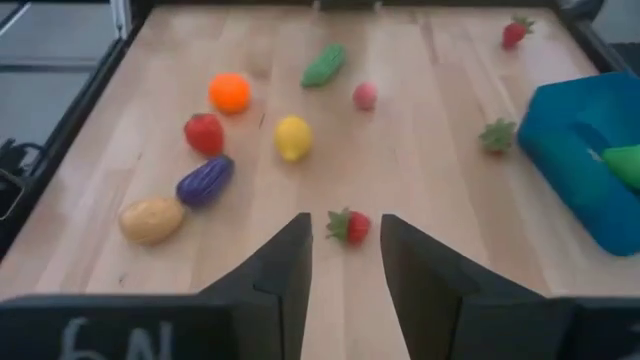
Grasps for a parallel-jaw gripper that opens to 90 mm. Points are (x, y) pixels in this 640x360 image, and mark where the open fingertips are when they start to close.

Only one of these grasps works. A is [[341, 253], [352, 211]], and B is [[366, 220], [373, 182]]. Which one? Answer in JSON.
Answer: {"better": "A", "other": "finger_hits_object"}

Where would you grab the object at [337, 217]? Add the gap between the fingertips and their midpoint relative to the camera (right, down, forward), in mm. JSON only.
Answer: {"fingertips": [[311, 222], [382, 239]], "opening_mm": 72, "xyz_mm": [27, 52, 325]}

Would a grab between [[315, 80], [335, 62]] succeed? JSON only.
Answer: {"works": false, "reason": "too_narrow"}

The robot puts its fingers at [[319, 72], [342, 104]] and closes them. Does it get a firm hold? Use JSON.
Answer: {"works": false, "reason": "finger_hits_object"}

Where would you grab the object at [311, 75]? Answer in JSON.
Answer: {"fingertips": [[314, 54], [353, 72]]}

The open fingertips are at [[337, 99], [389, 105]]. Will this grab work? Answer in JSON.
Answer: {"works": true}

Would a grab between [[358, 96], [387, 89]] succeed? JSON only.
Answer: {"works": false, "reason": "finger_hits_object"}

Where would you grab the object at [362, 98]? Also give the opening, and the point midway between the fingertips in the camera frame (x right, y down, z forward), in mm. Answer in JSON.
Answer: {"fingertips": [[349, 106], [378, 98]], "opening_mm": 43, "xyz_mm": [59, -101, 430]}

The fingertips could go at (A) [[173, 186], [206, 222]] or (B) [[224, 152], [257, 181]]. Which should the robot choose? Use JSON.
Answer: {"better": "A", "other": "slips"}

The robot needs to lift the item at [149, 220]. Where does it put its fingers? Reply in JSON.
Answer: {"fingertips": [[174, 181], [203, 230]]}

